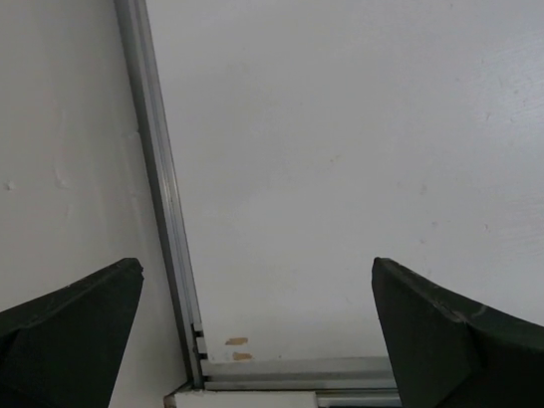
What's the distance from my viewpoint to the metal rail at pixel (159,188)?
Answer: 54.4 cm
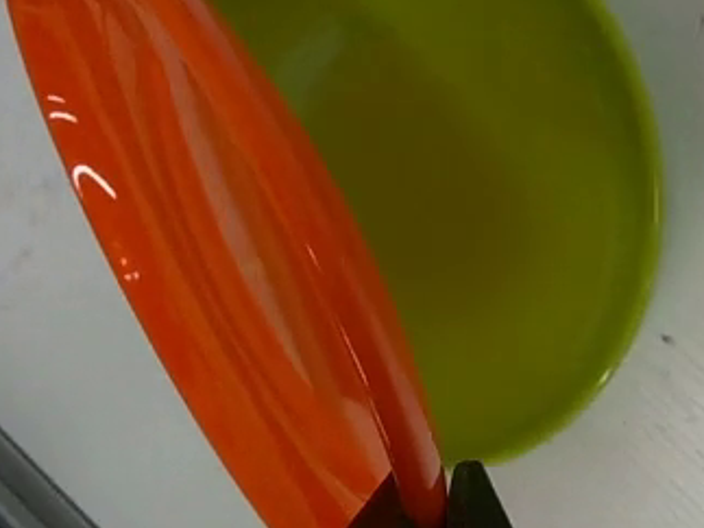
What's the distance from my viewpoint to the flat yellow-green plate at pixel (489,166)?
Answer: 21.7 cm
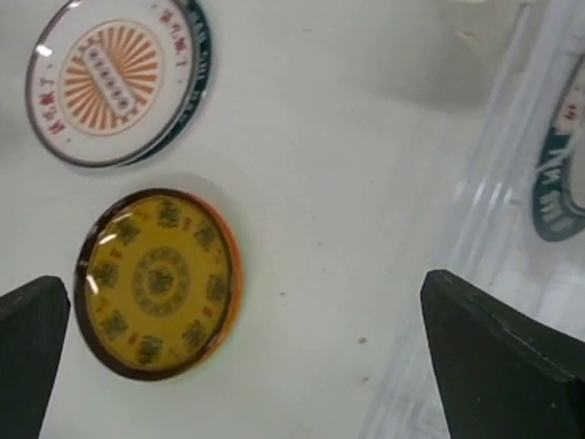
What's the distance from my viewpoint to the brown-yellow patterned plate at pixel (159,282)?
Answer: 49.5 cm
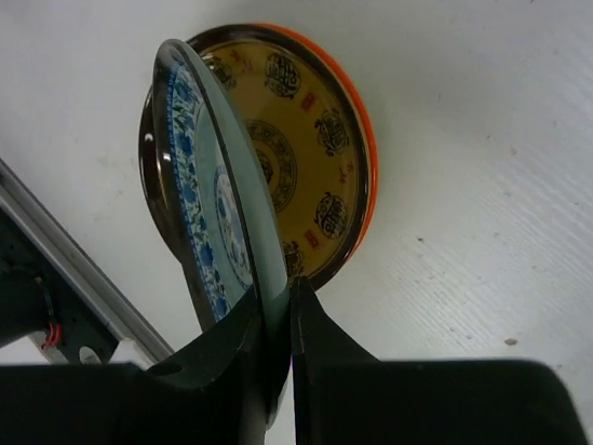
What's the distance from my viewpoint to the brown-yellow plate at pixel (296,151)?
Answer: 22.6 cm
